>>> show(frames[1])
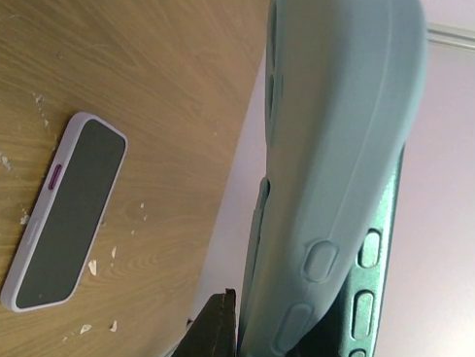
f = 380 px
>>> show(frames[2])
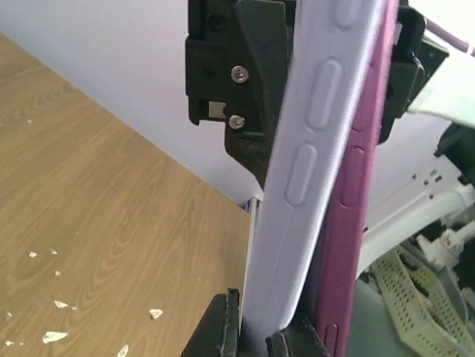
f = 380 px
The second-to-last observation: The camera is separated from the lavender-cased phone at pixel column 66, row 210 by twenty-nine centimetres.
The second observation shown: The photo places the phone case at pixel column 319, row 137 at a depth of six centimetres.
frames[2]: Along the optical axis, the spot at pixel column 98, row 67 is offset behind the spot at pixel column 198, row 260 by fifteen centimetres.
